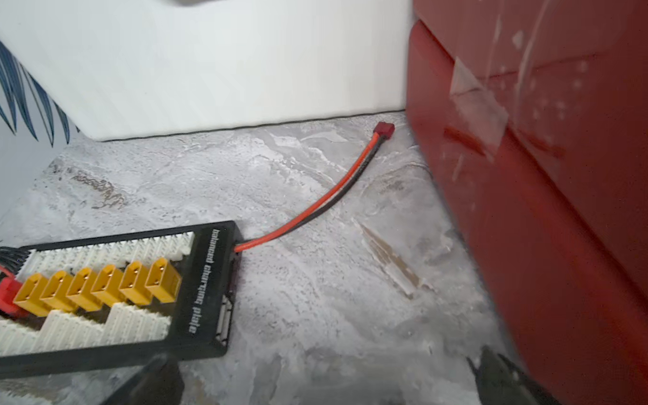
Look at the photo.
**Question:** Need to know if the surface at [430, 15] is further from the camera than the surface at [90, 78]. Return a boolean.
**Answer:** false

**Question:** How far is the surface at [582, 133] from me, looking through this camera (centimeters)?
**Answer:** 8.3

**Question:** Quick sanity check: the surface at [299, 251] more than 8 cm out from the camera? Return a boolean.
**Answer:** true

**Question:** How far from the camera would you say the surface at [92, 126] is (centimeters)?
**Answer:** 27.2

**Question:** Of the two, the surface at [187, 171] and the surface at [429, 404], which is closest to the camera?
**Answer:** surface at [429, 404]

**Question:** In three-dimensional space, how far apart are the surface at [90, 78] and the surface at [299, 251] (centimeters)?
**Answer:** 19.8

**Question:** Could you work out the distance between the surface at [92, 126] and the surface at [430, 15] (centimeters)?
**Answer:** 27.5

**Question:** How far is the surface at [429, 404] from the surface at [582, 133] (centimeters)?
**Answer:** 11.3

